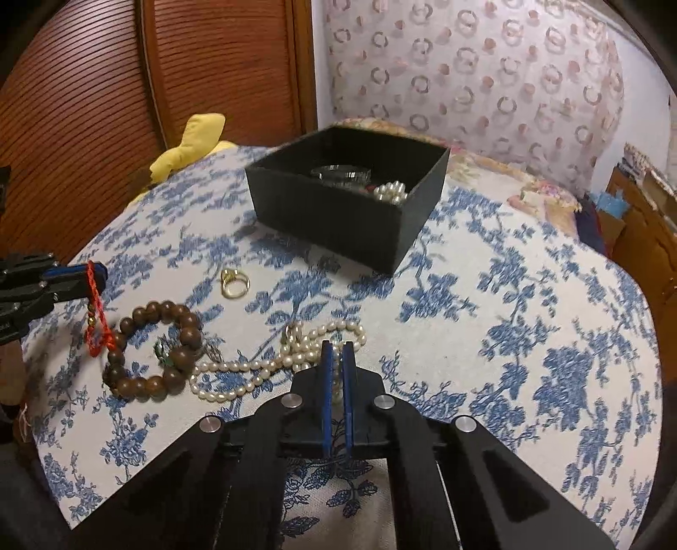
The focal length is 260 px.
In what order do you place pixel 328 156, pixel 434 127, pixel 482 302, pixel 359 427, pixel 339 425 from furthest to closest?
pixel 434 127 > pixel 328 156 > pixel 482 302 > pixel 339 425 > pixel 359 427

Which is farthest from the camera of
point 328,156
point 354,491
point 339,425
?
point 328,156

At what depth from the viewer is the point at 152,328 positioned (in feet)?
0.50

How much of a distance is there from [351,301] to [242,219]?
0.14 meters

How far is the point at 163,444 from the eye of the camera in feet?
0.33

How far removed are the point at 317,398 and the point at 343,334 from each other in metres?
0.07

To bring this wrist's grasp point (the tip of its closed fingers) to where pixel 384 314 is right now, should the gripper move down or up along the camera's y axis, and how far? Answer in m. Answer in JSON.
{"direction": "up", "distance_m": 0.019}

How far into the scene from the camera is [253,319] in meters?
0.16

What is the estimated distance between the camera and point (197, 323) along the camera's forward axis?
5.70 inches

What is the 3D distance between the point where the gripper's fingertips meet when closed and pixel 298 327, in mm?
35

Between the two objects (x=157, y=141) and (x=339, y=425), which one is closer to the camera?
(x=339, y=425)

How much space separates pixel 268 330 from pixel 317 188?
0.301 feet

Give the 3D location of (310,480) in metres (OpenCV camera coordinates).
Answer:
(-0.012, 0.090, 0.096)

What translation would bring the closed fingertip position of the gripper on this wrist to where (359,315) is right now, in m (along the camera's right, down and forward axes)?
(0.012, -0.018, 0.026)

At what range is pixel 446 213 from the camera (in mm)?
223

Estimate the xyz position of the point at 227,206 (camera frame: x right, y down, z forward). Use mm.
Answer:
(-115, -83, 249)

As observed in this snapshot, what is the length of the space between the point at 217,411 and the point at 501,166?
137.6 cm

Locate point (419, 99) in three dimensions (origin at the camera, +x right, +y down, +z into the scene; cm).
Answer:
(61.4, -138.0, 150.3)

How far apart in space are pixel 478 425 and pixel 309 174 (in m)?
0.25

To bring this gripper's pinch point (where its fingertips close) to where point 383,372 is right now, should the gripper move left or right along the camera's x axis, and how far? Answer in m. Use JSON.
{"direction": "right", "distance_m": 0.024}

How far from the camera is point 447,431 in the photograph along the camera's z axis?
0.07 meters

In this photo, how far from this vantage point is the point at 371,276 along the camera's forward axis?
0.576ft

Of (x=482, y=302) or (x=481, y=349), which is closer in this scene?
(x=481, y=349)

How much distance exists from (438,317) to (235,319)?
127 mm

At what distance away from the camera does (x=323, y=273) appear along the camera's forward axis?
179 mm

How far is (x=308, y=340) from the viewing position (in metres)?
0.14
